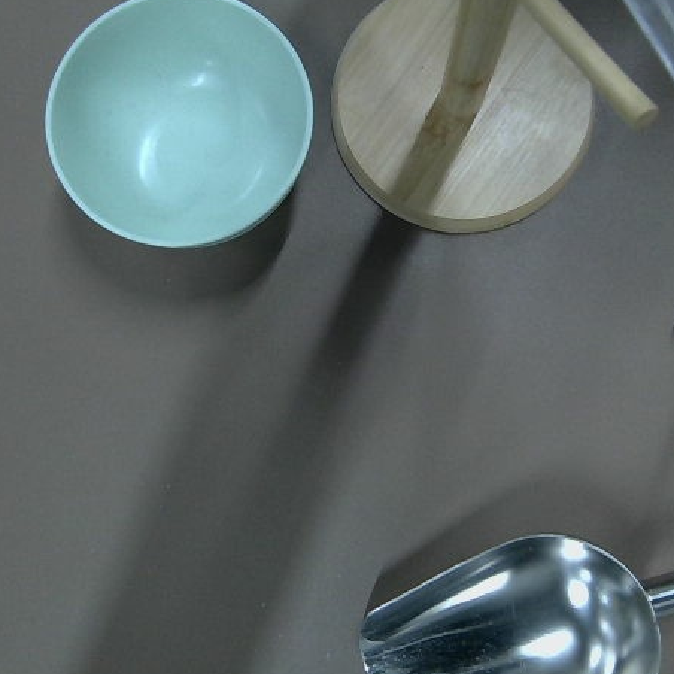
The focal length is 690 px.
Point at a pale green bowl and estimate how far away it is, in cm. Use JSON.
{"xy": [179, 115], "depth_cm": 39.3}
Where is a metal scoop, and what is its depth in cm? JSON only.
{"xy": [515, 630], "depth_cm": 35.3}
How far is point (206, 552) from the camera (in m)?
0.377
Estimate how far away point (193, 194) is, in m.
0.389
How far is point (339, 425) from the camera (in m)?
0.382
